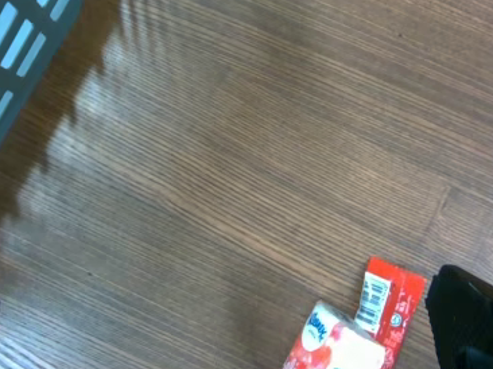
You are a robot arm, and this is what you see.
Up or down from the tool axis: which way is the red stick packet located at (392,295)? down
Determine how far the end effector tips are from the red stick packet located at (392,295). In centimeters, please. about 21.6 cm
